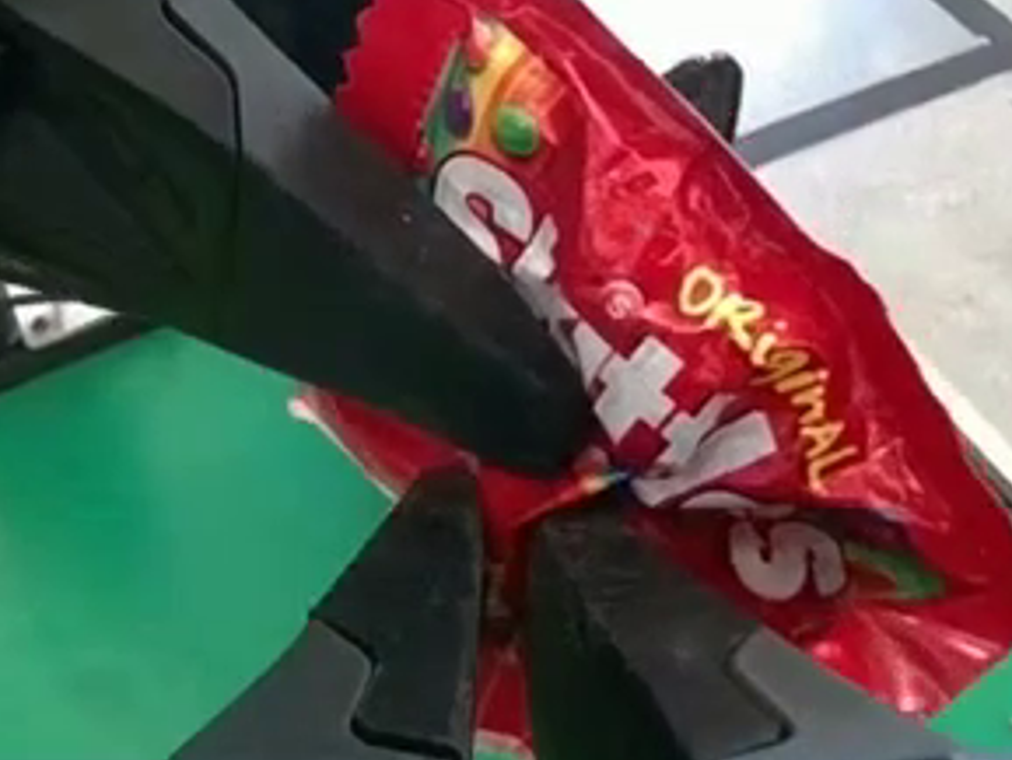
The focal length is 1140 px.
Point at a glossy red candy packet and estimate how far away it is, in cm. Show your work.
Location: (782, 446)
Edges: (348, 73), (953, 696)
Apparent size = sqrt((953 - 348)^2 + (696 - 73)^2) = 868 px
Physical size: about 7.6 cm
Distance = focal length * physical size / apparent size = 1140 * 7.6 / 868 = 10.0 cm
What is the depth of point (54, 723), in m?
0.455
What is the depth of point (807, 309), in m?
0.092
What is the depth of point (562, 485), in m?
0.096
